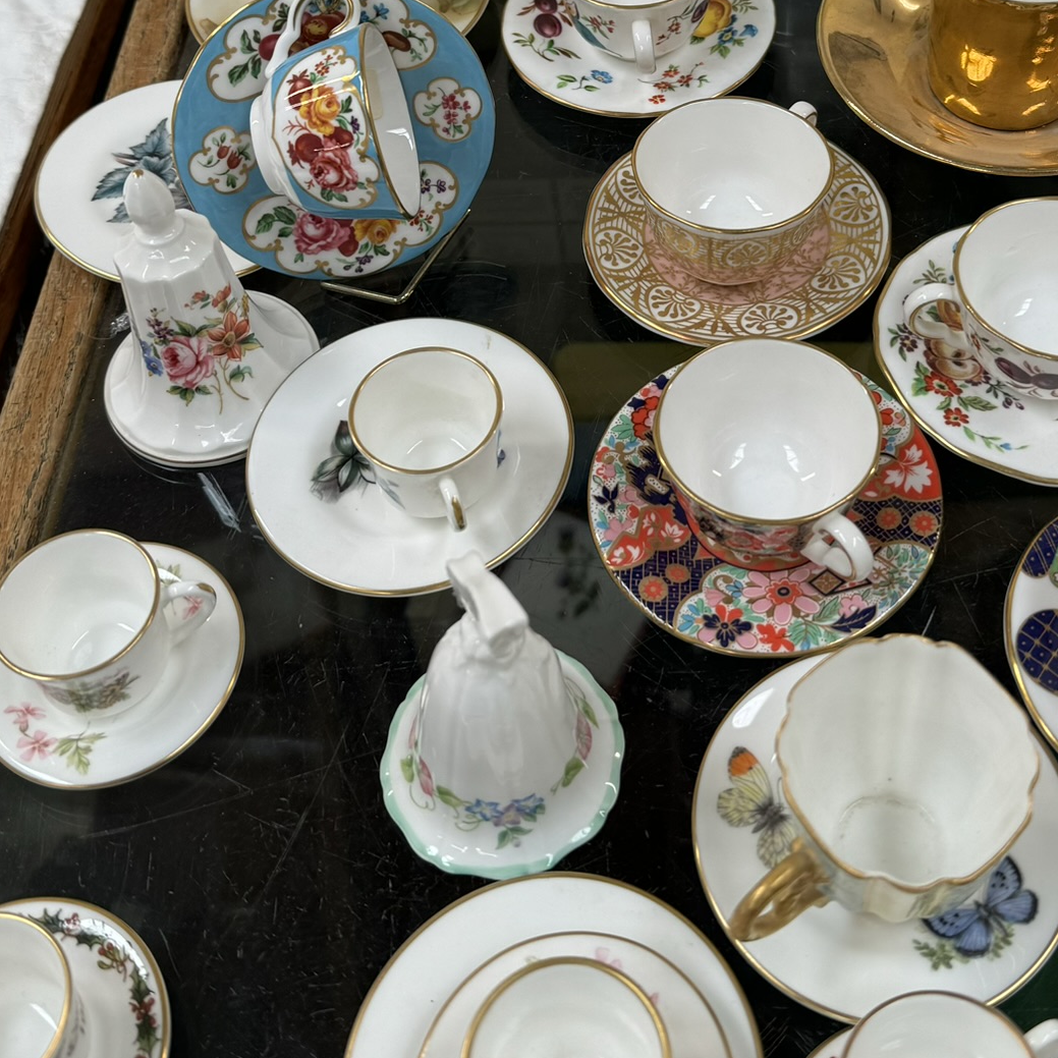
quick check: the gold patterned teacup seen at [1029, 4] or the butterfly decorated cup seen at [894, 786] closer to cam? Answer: The butterfly decorated cup.
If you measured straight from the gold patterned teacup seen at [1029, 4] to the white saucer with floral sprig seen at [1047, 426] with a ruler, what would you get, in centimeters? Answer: 9.7cm.
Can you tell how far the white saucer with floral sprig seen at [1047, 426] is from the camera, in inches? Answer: 17.4in.
